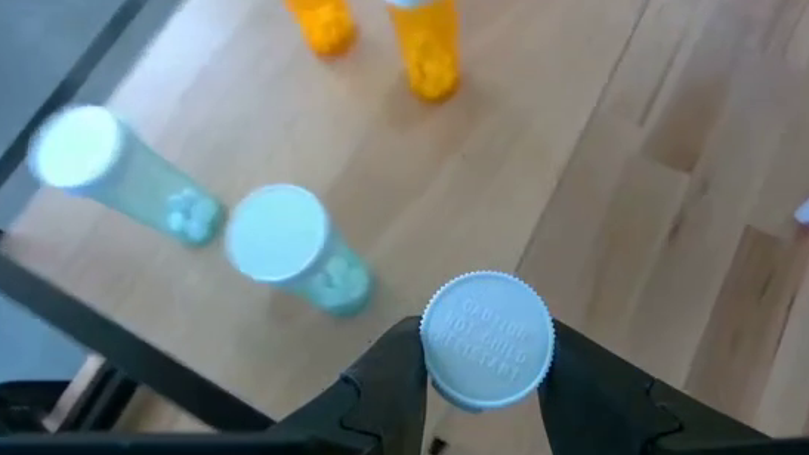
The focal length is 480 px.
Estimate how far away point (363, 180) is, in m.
0.19
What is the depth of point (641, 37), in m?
0.37
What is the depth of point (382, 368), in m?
0.08
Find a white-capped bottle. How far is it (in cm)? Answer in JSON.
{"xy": [485, 337], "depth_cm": 9.2}
